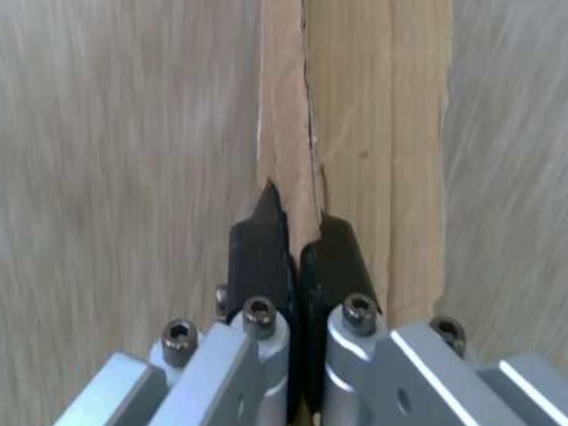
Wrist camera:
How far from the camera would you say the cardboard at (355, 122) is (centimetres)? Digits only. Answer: 15.6
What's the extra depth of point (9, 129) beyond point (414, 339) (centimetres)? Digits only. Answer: 9.3
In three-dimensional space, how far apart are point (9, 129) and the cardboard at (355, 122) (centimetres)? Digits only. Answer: 15.6
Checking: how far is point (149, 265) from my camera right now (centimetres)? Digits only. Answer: 17.1
